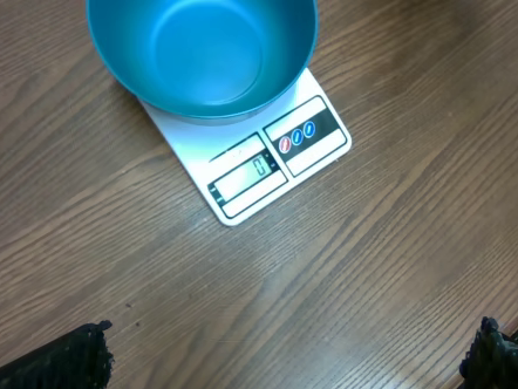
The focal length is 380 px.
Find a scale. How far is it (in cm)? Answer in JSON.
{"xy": [251, 157], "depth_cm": 35.6}
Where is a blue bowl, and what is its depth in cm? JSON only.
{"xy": [206, 56], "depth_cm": 34.5}
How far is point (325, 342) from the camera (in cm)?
36.5
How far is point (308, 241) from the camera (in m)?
0.375
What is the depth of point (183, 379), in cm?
34.0
